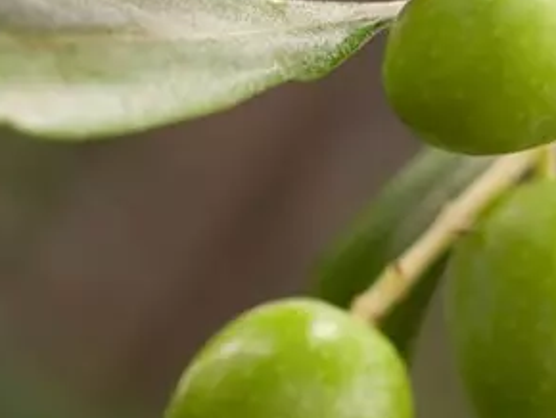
Q: How wide do my fingers need to spread to hold the fruit stalk seen at (440, 236)? Report lengths in centimetres.
A: ~0.2cm
Q: Could you tell me how far apart the fruit stalk seen at (440, 236) and the olive cluster seen at (514, 269) really are? Report lengths in centimetres.
A: ~1.1cm
